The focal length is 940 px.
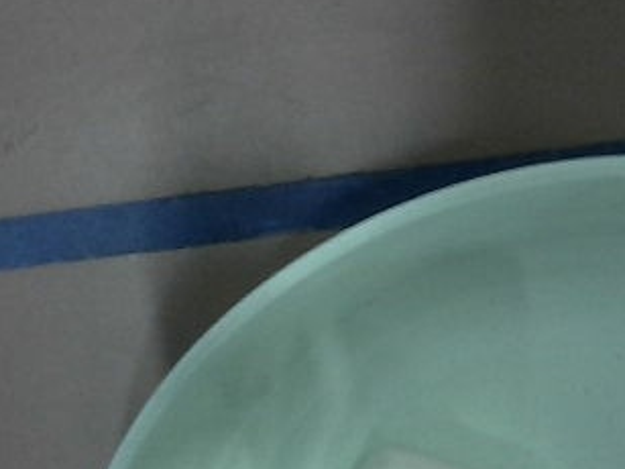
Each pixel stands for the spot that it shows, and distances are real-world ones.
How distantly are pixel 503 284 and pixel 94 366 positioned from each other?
82mm

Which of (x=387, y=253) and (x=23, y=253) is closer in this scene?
(x=387, y=253)

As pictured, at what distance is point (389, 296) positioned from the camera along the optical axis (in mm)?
169

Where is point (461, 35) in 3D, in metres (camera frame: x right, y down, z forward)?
(0.027, -0.036, 0.168)

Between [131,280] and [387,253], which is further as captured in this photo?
[131,280]

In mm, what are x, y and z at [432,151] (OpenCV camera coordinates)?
(22, -15, 174)

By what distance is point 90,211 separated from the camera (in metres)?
0.181

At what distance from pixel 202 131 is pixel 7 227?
0.042m

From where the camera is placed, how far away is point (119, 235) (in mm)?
182

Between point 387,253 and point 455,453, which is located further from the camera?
point 455,453

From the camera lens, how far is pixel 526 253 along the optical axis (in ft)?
0.548

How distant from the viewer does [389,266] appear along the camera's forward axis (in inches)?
6.43

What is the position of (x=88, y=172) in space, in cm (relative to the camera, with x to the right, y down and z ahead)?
(-4.1, -1.2, 17.9)

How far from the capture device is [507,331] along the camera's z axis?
6.86 inches

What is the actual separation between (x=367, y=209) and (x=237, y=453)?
0.171 ft

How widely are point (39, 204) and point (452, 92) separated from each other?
0.262ft

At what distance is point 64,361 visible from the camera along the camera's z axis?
189 mm

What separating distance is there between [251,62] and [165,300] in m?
0.049

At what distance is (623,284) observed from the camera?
0.556ft

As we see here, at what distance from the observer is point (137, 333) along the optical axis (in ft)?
0.613

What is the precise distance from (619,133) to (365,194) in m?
0.048
